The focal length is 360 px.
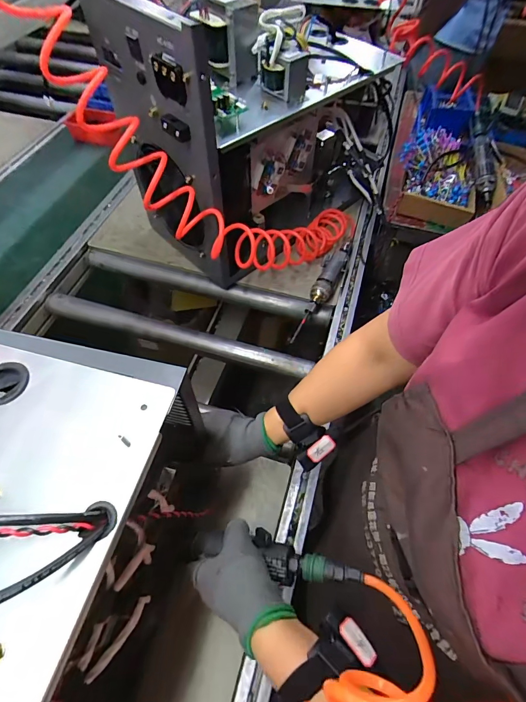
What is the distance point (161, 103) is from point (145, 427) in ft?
1.551

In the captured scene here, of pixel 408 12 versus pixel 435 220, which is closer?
pixel 435 220

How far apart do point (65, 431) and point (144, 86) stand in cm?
50.9

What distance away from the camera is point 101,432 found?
29.6 cm

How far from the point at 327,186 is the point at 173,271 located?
433 mm

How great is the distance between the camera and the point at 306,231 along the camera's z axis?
2.474ft

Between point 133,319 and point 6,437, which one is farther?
point 133,319

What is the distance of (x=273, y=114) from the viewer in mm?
569

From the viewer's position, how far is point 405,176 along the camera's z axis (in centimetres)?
86.5

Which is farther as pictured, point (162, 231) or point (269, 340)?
point (269, 340)

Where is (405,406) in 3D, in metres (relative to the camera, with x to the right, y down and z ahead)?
(0.114, 0.044, 0.284)

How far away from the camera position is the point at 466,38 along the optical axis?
1.154m

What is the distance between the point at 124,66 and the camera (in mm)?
524

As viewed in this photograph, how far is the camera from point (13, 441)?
289 millimetres

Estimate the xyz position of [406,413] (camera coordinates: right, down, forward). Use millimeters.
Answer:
(114, 50, 283)

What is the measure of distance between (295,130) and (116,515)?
0.711m

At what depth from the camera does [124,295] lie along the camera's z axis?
1.133 meters

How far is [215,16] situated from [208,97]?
22.4 cm

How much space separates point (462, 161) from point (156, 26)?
0.727m

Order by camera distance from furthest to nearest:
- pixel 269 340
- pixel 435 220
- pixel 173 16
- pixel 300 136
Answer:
pixel 269 340, pixel 435 220, pixel 300 136, pixel 173 16

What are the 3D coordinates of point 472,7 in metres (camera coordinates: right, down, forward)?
(0.674, -1.102, 1.142)

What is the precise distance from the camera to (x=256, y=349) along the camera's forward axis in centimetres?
70.0

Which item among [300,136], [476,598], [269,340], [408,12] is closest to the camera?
[476,598]
